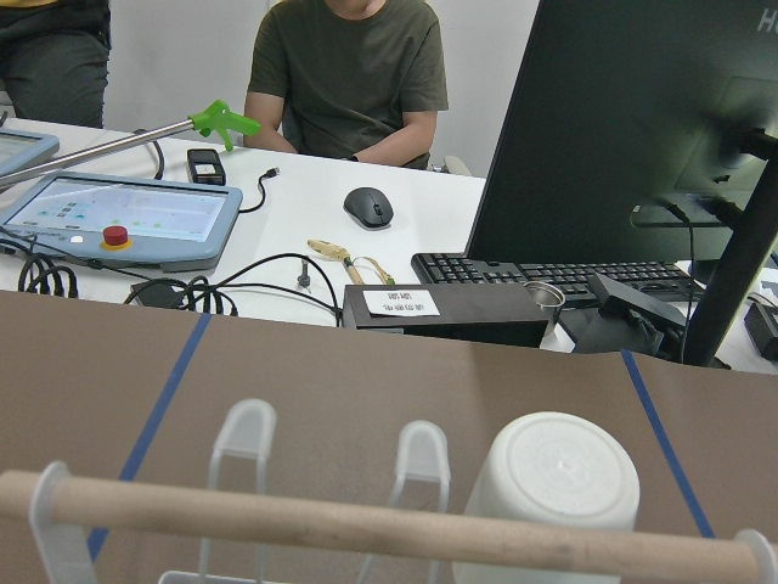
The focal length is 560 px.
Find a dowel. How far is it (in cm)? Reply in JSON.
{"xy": [85, 501], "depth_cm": 16.4}
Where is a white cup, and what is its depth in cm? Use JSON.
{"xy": [554, 469], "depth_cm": 20.7}
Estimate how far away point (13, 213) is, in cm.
75.9
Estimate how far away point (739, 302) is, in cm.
59.9
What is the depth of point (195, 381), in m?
0.445
